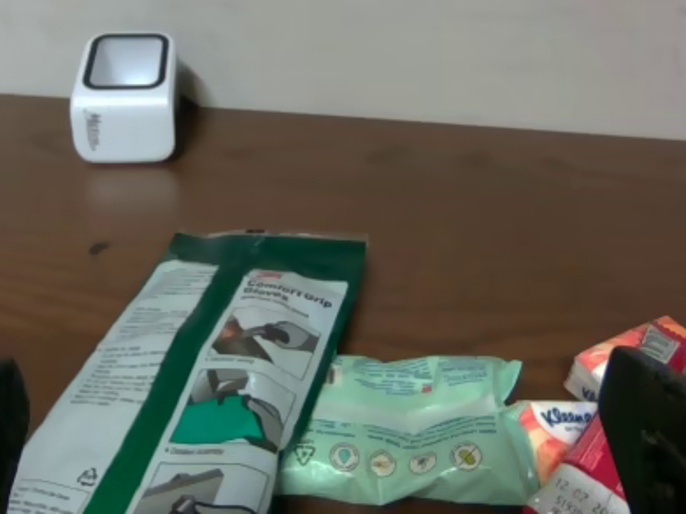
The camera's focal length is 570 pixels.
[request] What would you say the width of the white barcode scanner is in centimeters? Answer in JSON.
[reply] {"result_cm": 8.7}
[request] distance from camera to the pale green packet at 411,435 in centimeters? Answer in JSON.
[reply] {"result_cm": 25.9}
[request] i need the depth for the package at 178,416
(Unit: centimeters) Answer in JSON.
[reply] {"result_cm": 25.4}
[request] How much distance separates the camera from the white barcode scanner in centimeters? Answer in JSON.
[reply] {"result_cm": 48.9}
